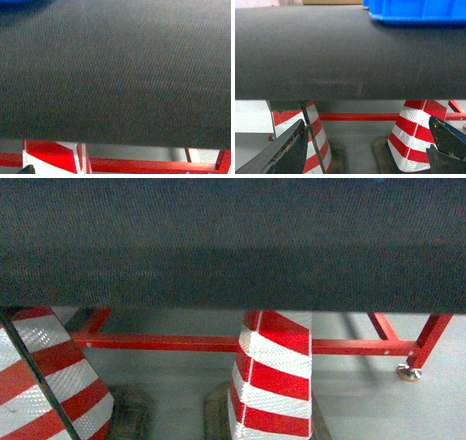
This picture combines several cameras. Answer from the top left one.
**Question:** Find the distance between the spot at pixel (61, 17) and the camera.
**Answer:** Roughly 17.2 centimeters from the viewpoint.

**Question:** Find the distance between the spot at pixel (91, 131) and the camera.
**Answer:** Roughly 14.7 centimeters from the viewpoint.

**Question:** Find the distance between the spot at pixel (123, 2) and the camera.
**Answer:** Roughly 21.0 centimeters from the viewpoint.

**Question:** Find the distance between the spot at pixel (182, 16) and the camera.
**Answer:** Roughly 18.3 centimeters from the viewpoint.

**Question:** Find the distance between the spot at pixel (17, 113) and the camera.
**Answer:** Roughly 14.3 centimeters from the viewpoint.

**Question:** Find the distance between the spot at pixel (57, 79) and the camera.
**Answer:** Roughly 14.1 centimeters from the viewpoint.

